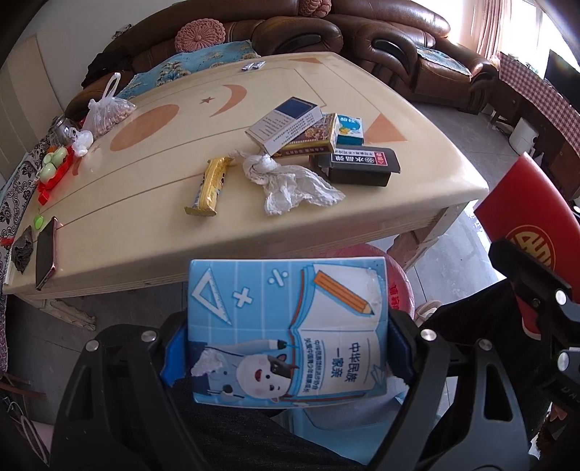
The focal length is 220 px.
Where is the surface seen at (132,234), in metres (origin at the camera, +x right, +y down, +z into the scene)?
(-0.213, 0.002, 0.246)

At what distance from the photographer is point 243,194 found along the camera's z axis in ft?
0.87

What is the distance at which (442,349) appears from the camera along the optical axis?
2.32 inches

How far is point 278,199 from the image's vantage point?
0.24m

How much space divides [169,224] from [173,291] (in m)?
0.55

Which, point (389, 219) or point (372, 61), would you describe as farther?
point (372, 61)

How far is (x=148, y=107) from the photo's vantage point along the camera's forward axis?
49.6 centimetres

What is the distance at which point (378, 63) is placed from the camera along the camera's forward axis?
39.92 inches

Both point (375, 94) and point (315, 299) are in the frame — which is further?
point (375, 94)

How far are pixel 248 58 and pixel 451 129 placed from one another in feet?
4.61

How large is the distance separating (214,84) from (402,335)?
0.68 metres

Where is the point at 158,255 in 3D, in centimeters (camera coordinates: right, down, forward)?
(-15.6, 2.7, 23.1)

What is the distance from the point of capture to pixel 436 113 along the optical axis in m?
1.25

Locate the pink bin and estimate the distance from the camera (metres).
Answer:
(395, 275), 0.408 metres

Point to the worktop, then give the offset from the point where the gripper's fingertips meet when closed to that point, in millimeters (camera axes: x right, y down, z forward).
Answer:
(152,217), offset (-184, -55, 128)

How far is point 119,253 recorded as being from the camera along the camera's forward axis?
232 millimetres

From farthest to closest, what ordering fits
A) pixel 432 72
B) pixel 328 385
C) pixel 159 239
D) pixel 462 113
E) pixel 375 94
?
pixel 462 113
pixel 432 72
pixel 375 94
pixel 159 239
pixel 328 385

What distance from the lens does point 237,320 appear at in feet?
0.25

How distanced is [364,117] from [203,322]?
0.41m
